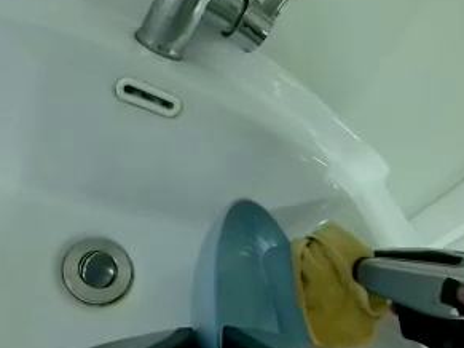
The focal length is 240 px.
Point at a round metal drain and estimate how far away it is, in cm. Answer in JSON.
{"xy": [96, 267], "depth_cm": 20.1}
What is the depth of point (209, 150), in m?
0.22
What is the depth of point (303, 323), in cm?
16.9
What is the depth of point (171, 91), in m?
0.18
